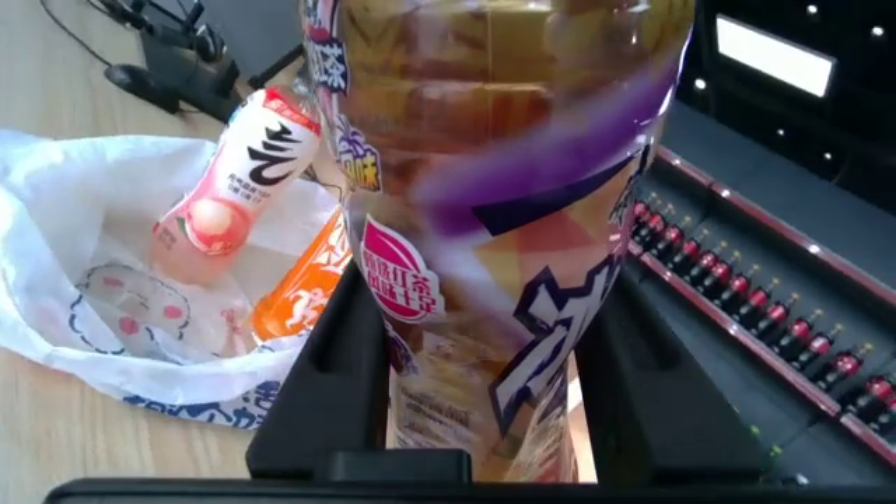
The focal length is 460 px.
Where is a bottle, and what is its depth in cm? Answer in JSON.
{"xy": [269, 142], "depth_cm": 35.1}
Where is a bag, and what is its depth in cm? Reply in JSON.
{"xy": [147, 335], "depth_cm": 30.8}
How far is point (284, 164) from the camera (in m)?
0.365
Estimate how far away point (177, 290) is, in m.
0.373
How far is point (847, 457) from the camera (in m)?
1.607
